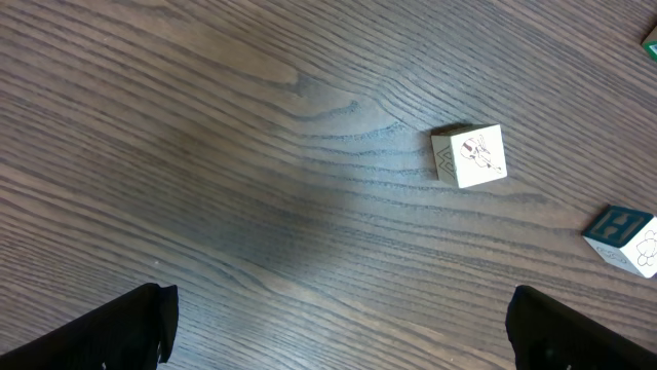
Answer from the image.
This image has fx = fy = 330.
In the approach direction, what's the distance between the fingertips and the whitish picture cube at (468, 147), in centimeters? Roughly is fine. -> about 11 cm
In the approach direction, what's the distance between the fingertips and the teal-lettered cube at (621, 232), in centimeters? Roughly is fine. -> about 11 cm
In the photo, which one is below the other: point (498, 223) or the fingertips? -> the fingertips
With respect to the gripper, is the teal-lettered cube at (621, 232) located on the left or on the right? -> right
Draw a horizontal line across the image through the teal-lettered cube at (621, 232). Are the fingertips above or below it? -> below
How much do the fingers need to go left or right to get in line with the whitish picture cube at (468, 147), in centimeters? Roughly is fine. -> 8 cm right
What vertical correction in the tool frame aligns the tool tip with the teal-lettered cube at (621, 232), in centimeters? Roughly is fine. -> 5 cm down
